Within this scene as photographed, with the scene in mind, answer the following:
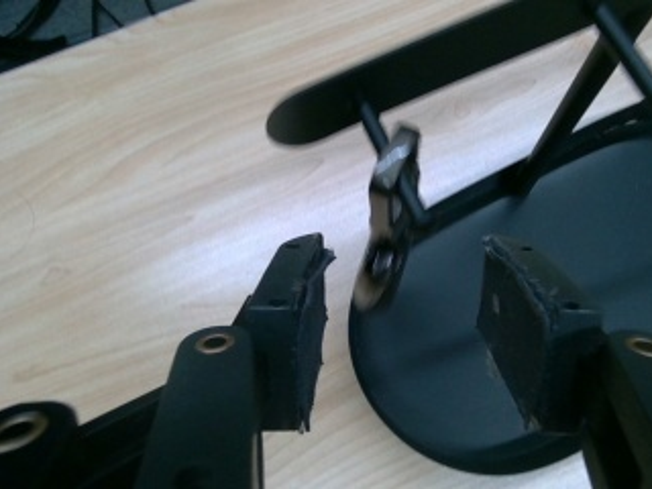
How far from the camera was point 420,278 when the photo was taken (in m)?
0.278

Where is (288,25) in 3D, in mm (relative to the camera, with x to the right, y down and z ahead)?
(-28, -169, 341)

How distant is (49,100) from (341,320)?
0.279m

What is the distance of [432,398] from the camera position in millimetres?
259

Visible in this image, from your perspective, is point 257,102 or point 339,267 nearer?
point 339,267

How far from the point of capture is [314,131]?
0.398ft

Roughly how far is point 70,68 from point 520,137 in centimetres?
34.3

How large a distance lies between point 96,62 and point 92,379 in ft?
0.780

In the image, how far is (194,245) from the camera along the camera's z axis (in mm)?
305

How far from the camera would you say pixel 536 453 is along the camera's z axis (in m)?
0.239

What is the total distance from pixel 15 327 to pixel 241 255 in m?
0.157

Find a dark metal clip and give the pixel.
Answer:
[390,214]

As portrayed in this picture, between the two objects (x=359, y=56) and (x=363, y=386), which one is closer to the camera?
(x=363, y=386)

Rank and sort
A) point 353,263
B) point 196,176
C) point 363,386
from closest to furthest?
point 363,386, point 353,263, point 196,176

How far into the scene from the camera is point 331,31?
0.335 meters

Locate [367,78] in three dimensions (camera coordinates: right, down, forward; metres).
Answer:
(0.011, -0.042, 0.111)

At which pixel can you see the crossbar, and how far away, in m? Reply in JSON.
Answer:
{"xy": [461, 49], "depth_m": 0.114}

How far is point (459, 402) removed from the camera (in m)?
0.256

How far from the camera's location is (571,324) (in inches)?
2.68
